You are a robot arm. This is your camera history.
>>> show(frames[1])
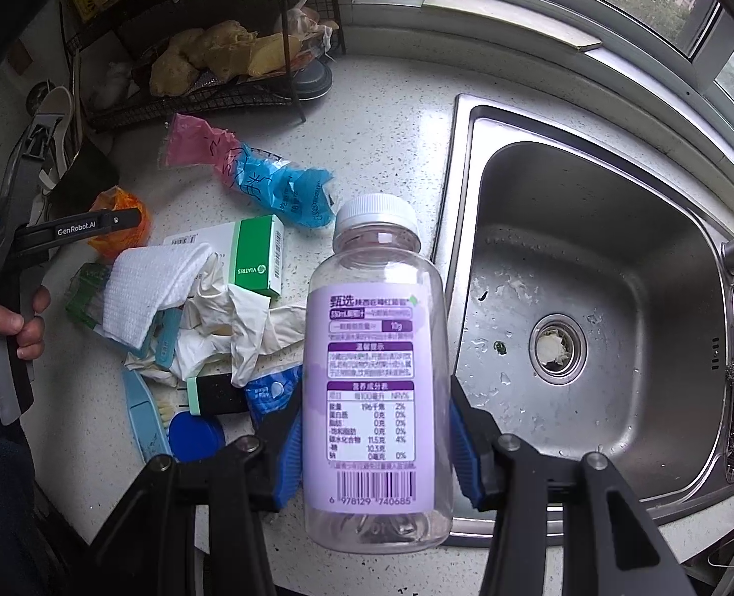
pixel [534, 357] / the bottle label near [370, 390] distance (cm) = 39
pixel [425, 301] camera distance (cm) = 9
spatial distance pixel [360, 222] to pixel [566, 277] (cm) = 43
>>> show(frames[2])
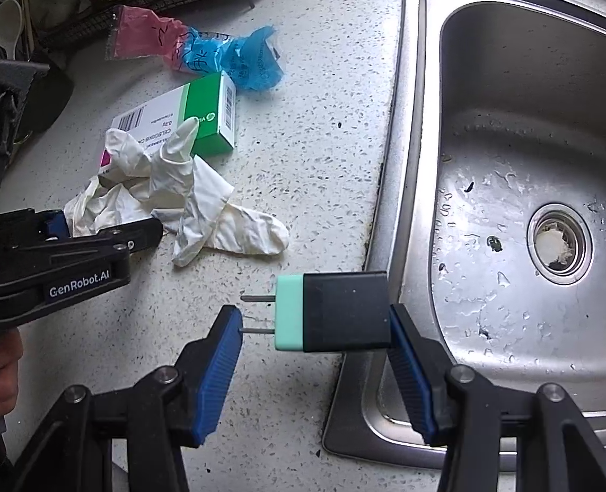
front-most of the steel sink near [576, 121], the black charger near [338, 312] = black charger
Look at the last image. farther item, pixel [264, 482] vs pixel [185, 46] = pixel [185, 46]
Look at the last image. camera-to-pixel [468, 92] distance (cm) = 33
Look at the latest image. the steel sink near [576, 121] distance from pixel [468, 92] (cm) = 17
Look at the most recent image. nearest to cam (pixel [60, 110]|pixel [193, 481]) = pixel [193, 481]
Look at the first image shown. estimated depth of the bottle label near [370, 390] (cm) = 8
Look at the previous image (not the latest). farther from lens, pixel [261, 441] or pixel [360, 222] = pixel [360, 222]
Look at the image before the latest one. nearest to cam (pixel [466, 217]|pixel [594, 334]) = pixel [466, 217]
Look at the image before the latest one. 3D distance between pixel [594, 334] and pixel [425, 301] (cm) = 45
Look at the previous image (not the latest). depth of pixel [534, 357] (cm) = 38
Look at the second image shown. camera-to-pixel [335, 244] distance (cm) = 18
